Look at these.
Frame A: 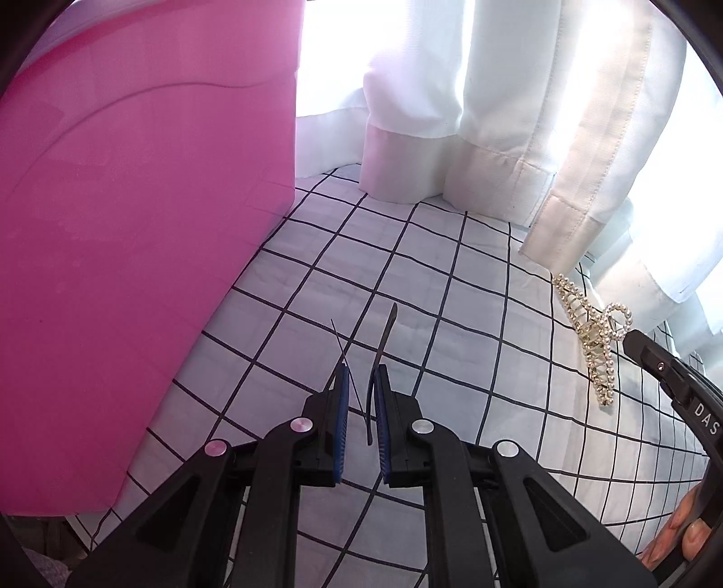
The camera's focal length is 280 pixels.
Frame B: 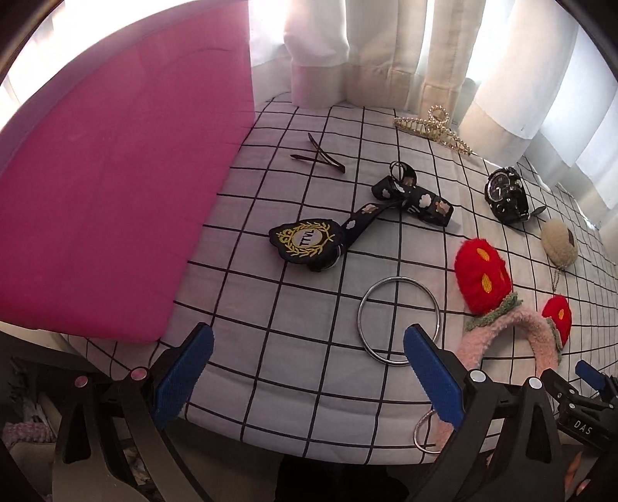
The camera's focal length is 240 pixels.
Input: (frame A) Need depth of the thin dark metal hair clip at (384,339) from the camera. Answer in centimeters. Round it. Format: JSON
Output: {"estimate_cm": 17}
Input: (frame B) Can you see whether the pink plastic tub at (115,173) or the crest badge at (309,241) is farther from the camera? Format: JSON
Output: {"estimate": "crest badge"}
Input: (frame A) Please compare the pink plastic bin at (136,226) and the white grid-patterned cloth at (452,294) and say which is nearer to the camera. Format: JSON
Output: {"estimate": "pink plastic bin"}
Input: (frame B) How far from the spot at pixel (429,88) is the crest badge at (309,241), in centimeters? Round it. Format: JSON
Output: {"estimate_cm": 27}
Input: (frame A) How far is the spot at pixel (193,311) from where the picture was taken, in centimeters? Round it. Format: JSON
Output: {"estimate_cm": 14}
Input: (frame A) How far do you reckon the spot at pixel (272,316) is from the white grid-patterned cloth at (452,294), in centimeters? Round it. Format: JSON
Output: {"estimate_cm": 13}
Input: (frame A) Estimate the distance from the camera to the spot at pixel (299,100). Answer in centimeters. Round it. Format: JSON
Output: {"estimate_cm": 19}
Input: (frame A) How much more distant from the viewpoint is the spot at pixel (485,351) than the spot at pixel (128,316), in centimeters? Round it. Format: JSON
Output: {"estimate_cm": 9}
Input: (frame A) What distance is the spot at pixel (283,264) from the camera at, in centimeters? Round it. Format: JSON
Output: {"estimate_cm": 20}
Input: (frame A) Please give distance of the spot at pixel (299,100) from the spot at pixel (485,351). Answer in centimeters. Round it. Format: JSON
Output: {"estimate_cm": 25}
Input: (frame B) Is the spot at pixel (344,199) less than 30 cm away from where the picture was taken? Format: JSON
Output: {"estimate": true}
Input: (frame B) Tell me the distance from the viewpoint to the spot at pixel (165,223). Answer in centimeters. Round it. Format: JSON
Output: {"estimate_cm": 15}
